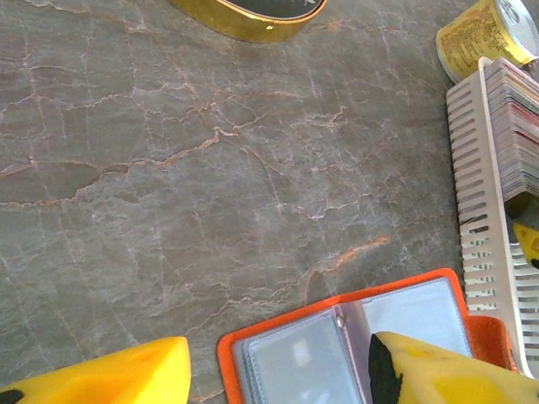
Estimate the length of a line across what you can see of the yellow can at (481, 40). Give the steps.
Physical span: about 9.1 cm
Edges: (440, 61), (530, 16)
Span in pixels = sqrt((530 - 440)^2 + (61 - 16)^2) = 101 px
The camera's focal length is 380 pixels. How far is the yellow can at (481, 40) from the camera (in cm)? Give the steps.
Depth = focal length * physical span / span in pixels = 380 * 9.1 / 101 = 34.2 cm
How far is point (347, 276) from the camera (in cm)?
23.2
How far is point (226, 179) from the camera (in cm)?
20.3
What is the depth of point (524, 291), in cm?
33.3
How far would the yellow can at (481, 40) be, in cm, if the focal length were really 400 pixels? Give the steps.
Depth = focal length * physical span / span in pixels = 400 * 9.1 / 101 = 36.0 cm
